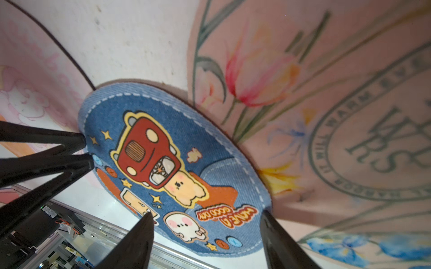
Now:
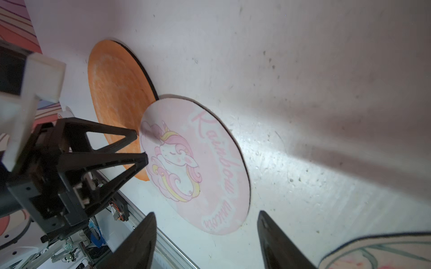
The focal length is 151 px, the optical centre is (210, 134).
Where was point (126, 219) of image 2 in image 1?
[83, 230]
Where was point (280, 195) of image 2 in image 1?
[115, 61]
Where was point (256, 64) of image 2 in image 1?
out of view
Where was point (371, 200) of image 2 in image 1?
out of view
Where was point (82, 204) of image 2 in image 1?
moved
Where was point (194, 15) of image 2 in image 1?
out of view
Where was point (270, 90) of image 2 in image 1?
out of view
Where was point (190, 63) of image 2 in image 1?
out of view
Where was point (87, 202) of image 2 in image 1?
moved
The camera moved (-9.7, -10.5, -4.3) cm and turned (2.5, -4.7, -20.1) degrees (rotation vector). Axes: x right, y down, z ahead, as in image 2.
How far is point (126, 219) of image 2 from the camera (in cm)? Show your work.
Match in image 1: (83, 230)
Lens distortion: small, but non-square pixels can throw off triangulation
Depth by eye ~ 41.1 cm
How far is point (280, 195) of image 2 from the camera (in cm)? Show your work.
Match in image 1: (115, 61)
Lens distortion: small
With the camera's turn undone = (115, 61) rotated by (-2.5, 4.7, 20.1) degrees = (160, 47)
Disparity in y = 47 - 195 = -148 px
Pixels from centre = 47 - 134 = -87 px
Depth = (focal length * move down - pixels from centre * move ahead) / disparity = (151 * (-10.5) - (-87) * (-4.3)) / (-148) = (-1585.5 - 374.1) / (-148) = -1959.6 / (-148) = 13.2 cm
